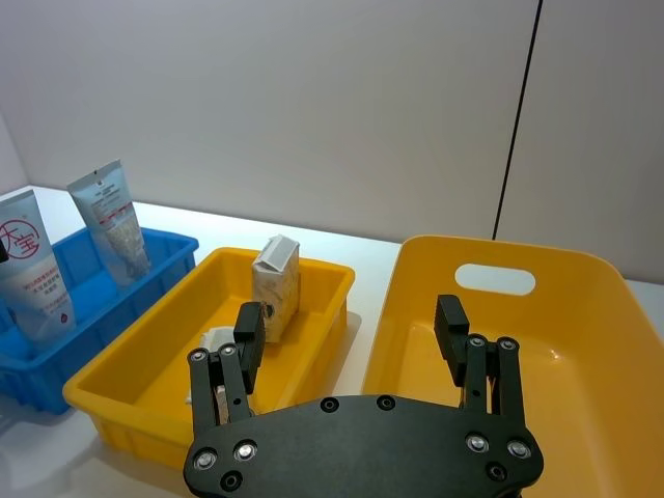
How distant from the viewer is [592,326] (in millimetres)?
396

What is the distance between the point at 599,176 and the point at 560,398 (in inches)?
11.34

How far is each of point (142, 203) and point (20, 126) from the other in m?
0.28

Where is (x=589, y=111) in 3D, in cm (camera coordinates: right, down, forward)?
(30.0, -16.1, 47.3)

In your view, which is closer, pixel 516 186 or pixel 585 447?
pixel 585 447

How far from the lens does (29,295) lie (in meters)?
0.39

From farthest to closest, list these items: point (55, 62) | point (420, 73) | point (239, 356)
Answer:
point (55, 62)
point (420, 73)
point (239, 356)

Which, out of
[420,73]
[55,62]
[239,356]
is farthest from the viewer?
[55,62]

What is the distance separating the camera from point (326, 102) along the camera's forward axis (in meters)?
0.57

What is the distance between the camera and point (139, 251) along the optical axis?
1.613 ft

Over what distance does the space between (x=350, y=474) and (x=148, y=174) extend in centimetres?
74.5

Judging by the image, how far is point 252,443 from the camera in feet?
0.37

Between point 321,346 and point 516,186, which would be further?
point 516,186

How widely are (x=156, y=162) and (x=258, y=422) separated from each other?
697 mm

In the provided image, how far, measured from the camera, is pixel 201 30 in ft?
1.85

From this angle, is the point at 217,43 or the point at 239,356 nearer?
the point at 239,356

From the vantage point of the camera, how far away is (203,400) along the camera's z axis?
139 mm

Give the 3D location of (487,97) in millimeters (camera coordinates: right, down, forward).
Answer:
(189, -187, 500)

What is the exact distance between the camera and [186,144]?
0.68 m

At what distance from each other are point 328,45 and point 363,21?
0.05m

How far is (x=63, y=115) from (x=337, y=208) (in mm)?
523

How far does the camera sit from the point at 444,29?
0.47m

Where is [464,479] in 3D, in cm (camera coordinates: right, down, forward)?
(3.2, 5.7, 10.0)
